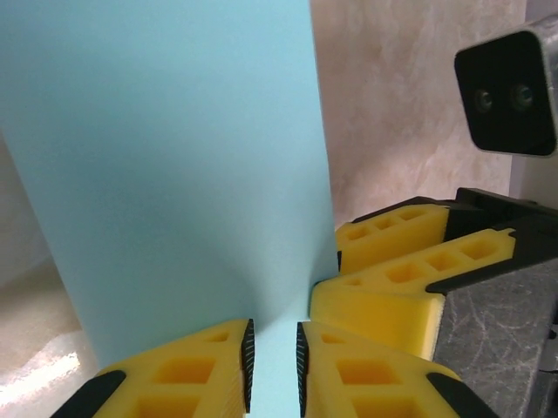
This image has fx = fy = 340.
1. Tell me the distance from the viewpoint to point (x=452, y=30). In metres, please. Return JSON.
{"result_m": 0.288}
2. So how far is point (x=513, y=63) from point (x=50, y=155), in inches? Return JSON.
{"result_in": 5.4}
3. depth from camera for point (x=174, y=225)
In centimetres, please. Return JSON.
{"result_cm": 7.8}
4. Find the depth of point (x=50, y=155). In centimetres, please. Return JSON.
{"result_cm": 6.3}
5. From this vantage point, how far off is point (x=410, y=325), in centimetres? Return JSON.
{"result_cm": 9.1}
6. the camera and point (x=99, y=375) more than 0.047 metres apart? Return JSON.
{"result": true}
